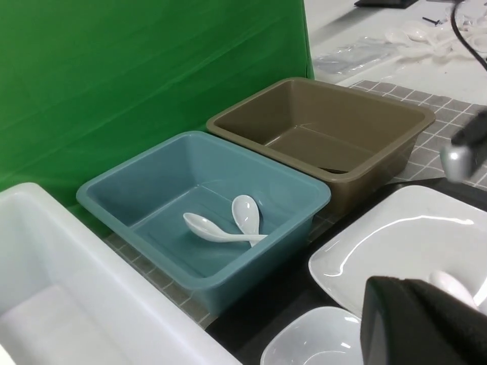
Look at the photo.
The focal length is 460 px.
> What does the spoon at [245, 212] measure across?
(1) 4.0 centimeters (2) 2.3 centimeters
1
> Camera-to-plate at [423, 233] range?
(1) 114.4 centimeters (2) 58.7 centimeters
2
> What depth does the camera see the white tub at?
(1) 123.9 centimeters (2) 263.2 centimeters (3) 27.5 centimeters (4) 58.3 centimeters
4
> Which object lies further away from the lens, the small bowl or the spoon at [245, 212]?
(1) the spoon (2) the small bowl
1
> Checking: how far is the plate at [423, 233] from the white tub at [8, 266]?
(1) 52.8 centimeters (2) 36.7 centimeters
1
